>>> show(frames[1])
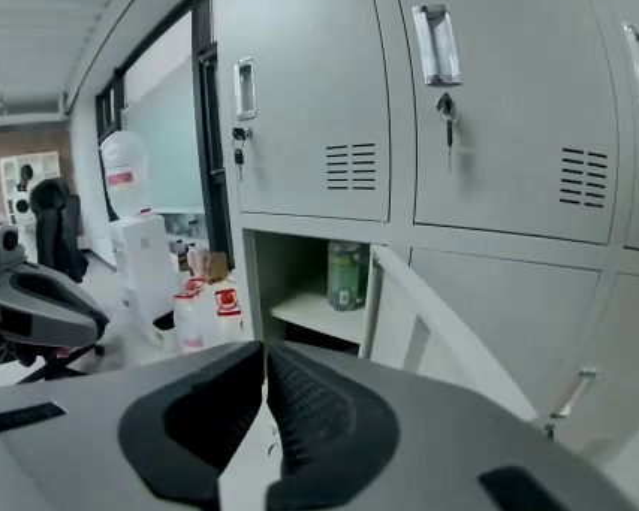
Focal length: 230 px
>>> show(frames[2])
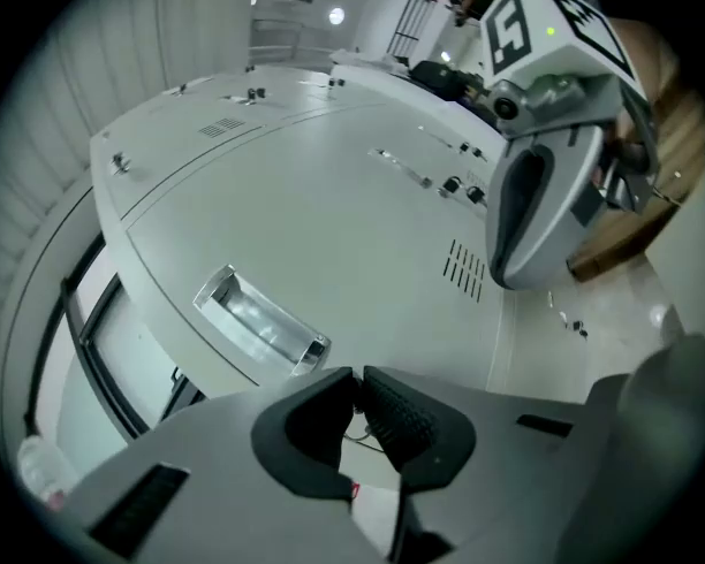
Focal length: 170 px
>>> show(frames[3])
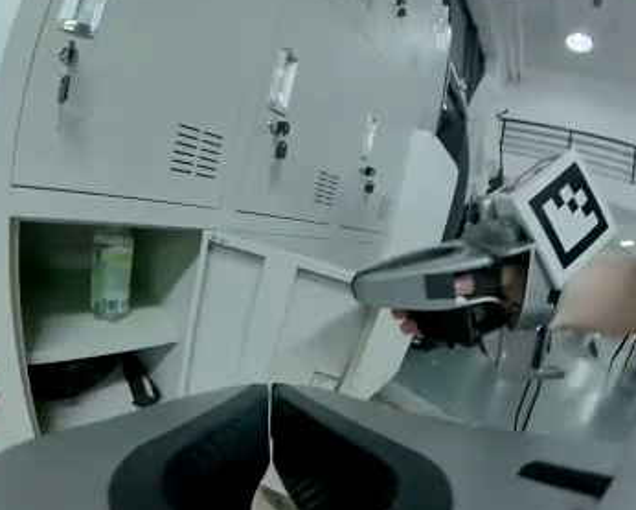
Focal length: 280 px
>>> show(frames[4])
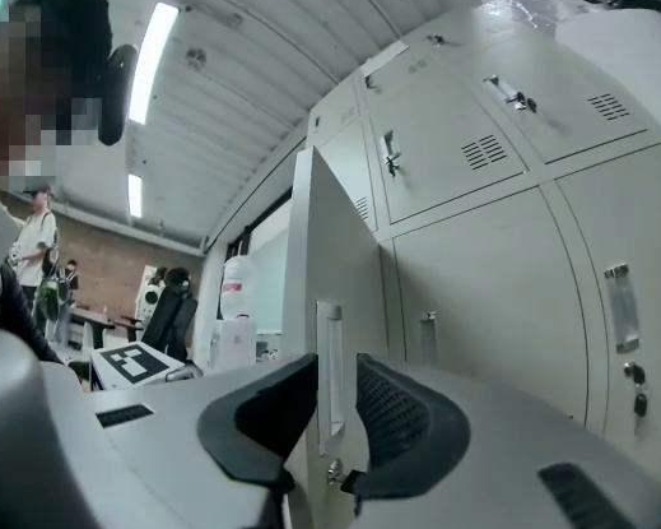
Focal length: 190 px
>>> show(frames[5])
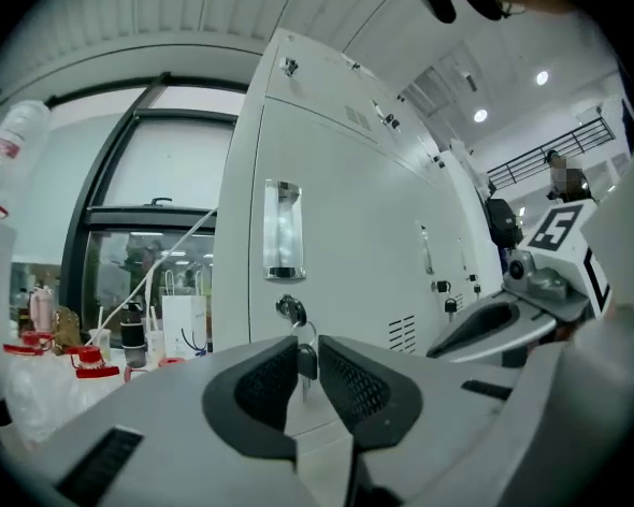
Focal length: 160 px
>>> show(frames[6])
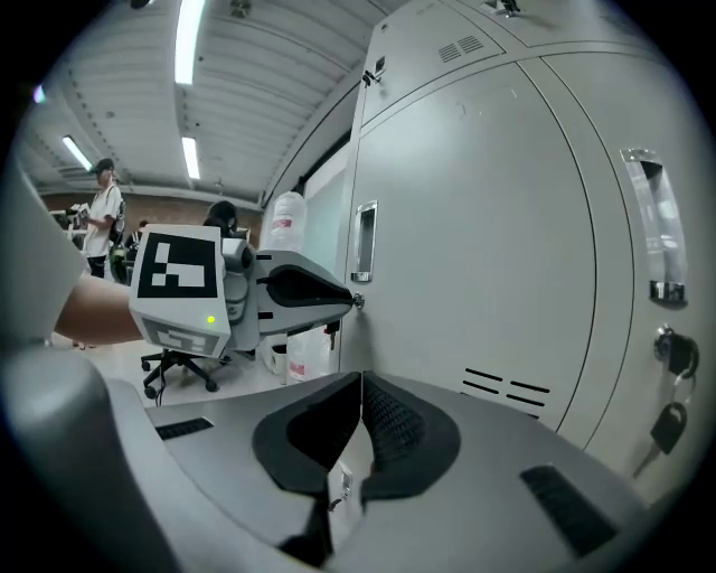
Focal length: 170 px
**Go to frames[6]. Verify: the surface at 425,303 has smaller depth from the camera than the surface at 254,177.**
Yes

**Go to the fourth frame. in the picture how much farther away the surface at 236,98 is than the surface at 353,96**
Roughly 0.95 meters farther from the camera.

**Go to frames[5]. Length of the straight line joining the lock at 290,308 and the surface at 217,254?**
I'd say 0.09 meters.

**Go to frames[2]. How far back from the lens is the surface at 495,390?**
I'd estimate 0.16 meters.

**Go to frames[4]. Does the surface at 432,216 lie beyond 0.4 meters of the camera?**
No

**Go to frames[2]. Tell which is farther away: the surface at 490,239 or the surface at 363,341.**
The farther one is the surface at 363,341.

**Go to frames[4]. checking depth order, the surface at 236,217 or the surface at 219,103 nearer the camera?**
The surface at 219,103 is closest.

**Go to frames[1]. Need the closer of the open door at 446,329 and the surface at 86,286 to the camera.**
That's the open door at 446,329.

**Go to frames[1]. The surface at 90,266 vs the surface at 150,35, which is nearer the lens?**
That would be the surface at 150,35.

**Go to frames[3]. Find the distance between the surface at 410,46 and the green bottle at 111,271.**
Roughly 0.96 meters.

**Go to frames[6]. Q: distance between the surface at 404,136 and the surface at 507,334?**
I'd say 0.27 meters.

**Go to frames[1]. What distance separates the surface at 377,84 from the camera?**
About 0.25 meters.

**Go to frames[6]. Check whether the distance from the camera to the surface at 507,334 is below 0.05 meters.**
No

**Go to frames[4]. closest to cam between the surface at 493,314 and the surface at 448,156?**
Should be the surface at 493,314.

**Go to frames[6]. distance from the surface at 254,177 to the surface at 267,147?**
Straight line: 1.05 meters.

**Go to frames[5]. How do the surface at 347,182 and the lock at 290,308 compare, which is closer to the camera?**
The lock at 290,308, it seems.

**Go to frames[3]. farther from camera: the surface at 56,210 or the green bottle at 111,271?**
Probably the green bottle at 111,271.

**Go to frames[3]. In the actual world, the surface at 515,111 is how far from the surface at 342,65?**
About 7.10 meters, straight-line.

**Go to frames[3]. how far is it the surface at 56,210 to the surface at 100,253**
Best guess: 0.19 meters.

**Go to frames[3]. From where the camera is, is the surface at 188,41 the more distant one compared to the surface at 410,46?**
No

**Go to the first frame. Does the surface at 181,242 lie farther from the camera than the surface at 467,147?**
Yes

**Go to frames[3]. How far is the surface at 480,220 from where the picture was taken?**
Estimated at 0.22 meters.

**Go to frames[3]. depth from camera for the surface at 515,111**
It's about 5.32 meters away.

